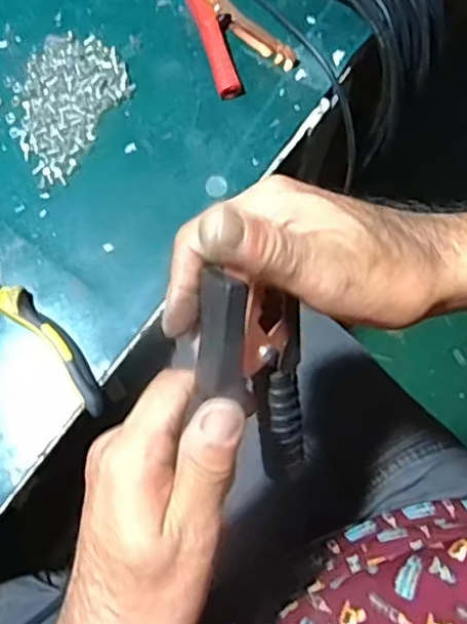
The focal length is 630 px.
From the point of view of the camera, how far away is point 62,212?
56.9 centimetres

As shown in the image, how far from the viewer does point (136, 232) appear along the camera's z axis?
57.0cm

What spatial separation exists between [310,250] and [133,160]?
0.37 metres

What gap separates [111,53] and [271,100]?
170 millimetres

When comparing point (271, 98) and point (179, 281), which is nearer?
point (179, 281)

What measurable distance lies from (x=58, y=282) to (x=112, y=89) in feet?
0.66

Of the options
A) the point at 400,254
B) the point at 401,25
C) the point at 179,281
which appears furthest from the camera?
the point at 401,25

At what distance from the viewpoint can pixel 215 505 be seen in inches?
11.33

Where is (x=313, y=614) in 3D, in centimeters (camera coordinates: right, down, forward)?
(4.2, 16.2, 36.9)

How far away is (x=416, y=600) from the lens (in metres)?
0.33

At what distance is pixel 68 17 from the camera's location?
0.62 metres

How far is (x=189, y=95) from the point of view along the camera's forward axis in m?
0.60

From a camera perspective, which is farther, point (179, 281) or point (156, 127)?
point (156, 127)

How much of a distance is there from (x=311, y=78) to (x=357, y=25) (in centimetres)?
8.1

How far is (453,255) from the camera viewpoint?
274 mm

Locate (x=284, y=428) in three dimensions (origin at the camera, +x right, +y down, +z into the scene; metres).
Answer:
(0.024, 0.057, 0.333)

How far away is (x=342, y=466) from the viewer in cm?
52.9

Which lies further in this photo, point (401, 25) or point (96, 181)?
point (401, 25)

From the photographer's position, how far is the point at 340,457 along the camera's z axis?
1.743ft

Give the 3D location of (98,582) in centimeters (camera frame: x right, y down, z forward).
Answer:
(-5.9, 11.4, 28.1)

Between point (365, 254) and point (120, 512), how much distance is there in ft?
0.50

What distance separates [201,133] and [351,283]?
38.2 centimetres

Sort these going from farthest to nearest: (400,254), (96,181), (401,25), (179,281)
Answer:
1. (401,25)
2. (96,181)
3. (179,281)
4. (400,254)
